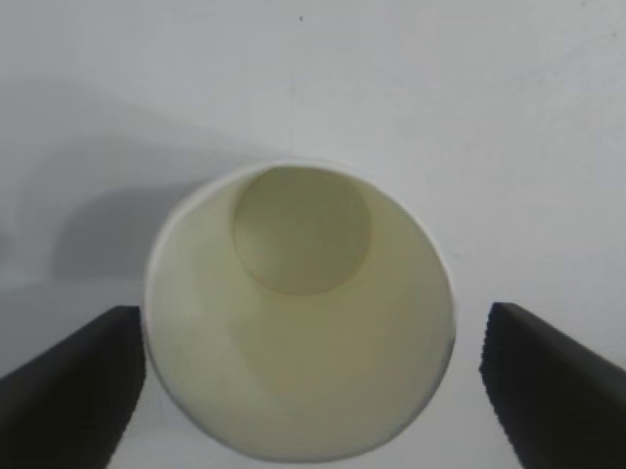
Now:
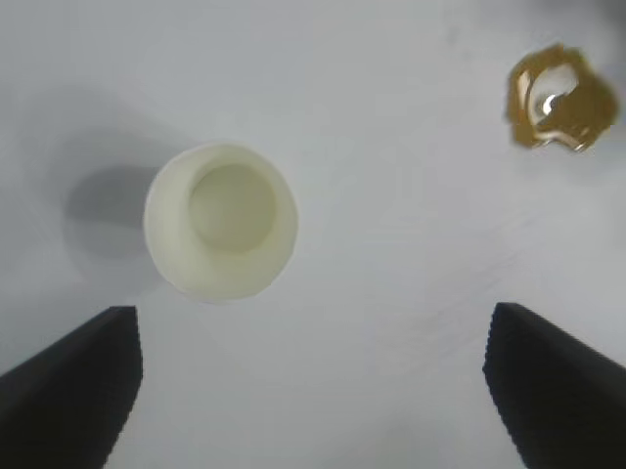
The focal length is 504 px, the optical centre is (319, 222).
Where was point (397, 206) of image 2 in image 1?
[558, 175]
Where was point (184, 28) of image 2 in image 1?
out of view
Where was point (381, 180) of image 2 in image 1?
[530, 138]
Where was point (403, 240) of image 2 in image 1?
[570, 226]
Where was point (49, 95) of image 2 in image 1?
[4, 88]
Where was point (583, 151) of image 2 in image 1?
out of view
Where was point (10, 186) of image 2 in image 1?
out of view
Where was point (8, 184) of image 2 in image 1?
out of view
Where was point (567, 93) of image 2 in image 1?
out of view
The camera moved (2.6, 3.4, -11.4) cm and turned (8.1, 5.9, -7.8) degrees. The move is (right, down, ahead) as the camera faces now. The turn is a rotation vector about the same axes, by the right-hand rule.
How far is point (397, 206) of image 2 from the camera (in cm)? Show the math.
In image 1: (558, 175)
Lens distortion: small
Without the rotation = (558, 175) rotated by (-8.1, -5.9, 7.8) degrees = (497, 275)
Parallax in x = 497 − 397 = 100 px
Pixels from centre = 497 − 319 = 178 px
Depth = (focal length × move right − pixels from centre × move ahead) ÷ parallax = (504 × 2.6 − 178 × (-11.4)) ÷ 100 = (1310.4 − (-2029.2)) ÷ 100 = 3339.6 ÷ 100 = 33.4 cm
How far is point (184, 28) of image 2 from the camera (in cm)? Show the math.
In image 1: out of view, so can't triangulate
Depth ≈ 31.0 cm
